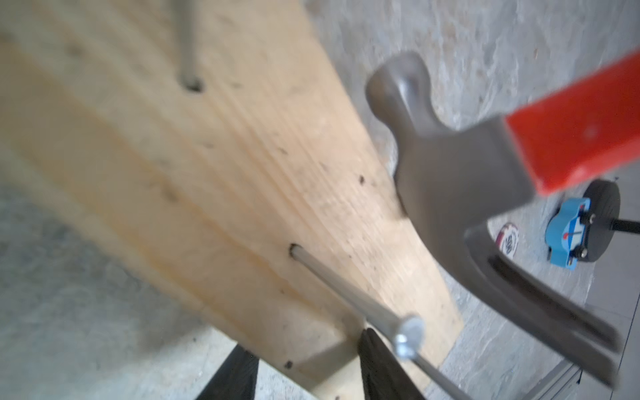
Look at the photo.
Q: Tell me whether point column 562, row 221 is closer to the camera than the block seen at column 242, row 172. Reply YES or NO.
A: NO
